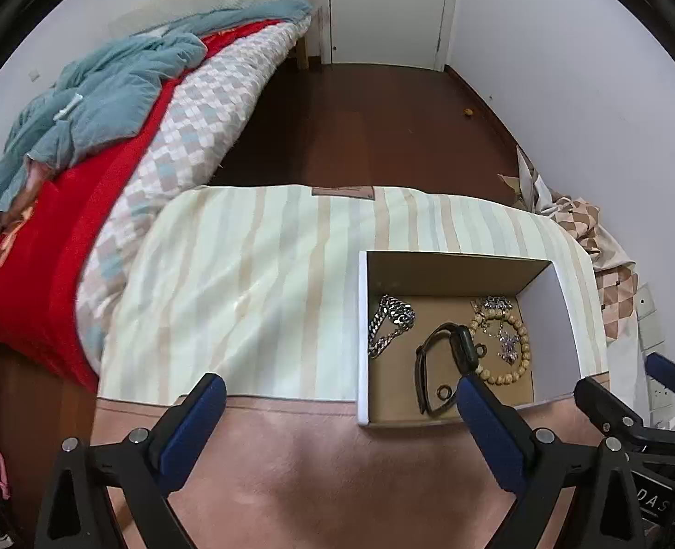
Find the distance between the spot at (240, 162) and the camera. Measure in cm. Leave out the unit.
106.4
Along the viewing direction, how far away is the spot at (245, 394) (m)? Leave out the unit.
0.216
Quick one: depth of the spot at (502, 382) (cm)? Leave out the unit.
21.5
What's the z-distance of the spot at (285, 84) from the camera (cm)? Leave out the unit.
150.2
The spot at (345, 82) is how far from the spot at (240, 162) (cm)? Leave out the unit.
99.0
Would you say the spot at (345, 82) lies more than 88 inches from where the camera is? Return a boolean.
False
